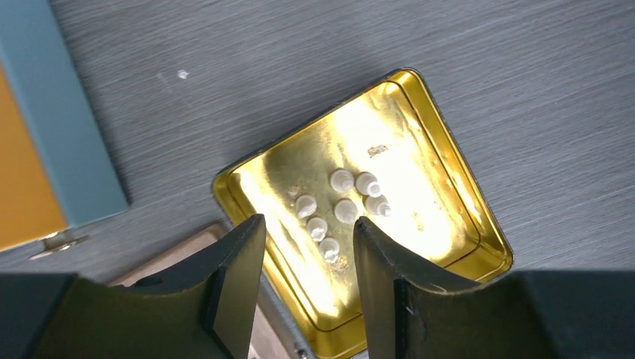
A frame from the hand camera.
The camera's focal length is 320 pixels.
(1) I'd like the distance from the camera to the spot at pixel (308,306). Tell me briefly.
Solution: The z-distance from the camera to the spot at pixel (308,306) is 29 centimeters.
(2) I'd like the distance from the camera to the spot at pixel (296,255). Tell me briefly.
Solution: The z-distance from the camera to the spot at pixel (296,255) is 29 centimeters.
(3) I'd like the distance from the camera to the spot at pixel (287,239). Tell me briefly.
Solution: The z-distance from the camera to the spot at pixel (287,239) is 29 centimeters.
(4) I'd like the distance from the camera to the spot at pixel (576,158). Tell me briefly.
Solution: The z-distance from the camera to the spot at pixel (576,158) is 29 centimeters.
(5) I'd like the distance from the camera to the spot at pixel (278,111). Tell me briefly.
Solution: The z-distance from the camera to the spot at pixel (278,111) is 28 centimeters.
